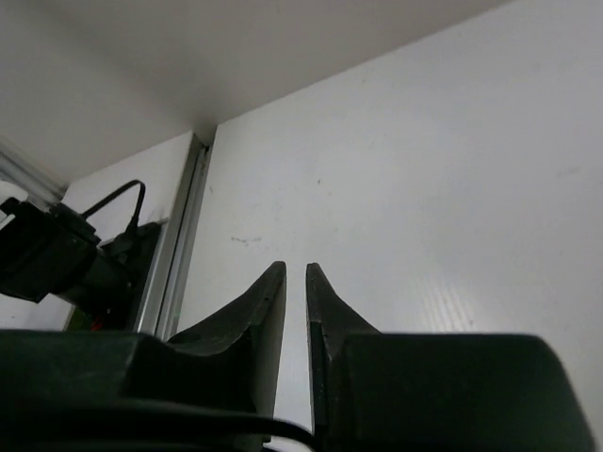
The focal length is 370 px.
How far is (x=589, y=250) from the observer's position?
252mm

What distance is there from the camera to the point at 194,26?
1.573 ft

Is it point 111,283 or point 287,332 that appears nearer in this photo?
point 287,332

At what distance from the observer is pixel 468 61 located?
433 millimetres

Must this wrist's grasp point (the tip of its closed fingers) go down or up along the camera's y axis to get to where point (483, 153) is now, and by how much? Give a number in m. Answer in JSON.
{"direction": "up", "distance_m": 0.083}

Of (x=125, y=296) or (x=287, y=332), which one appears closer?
(x=287, y=332)

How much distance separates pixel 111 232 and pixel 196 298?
219mm

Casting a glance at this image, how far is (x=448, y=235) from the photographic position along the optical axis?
11.97 inches

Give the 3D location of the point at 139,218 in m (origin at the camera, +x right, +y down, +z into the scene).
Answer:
(-0.232, -0.006, 0.502)

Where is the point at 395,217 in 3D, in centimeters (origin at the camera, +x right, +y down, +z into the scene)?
(7.8, -0.6, 33.8)

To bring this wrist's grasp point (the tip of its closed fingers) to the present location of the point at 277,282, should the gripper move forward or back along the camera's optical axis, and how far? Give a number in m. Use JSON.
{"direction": "back", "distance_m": 0.029}

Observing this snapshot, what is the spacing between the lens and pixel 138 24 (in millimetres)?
474

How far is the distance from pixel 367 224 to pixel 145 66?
39.9cm

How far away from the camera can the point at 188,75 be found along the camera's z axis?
529mm

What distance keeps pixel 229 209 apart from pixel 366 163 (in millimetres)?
172

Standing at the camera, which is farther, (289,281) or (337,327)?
(289,281)

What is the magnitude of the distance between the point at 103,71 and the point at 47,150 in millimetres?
198

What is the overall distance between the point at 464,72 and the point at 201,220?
35.7cm

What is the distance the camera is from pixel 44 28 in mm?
469

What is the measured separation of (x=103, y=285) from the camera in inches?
14.94

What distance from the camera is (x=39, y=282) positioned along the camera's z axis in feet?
1.05

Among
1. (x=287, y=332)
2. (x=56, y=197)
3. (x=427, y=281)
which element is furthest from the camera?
(x=56, y=197)

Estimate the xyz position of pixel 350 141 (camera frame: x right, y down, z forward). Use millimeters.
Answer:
(47, -95, 431)

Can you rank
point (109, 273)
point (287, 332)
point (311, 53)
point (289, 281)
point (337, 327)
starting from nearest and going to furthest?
point (337, 327), point (287, 332), point (289, 281), point (109, 273), point (311, 53)

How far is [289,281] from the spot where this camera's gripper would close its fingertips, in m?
0.20

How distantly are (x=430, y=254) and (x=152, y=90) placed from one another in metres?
0.47

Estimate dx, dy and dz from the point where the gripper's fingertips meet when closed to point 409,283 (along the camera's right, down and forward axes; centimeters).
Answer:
(8.4, 2.9, 14.2)
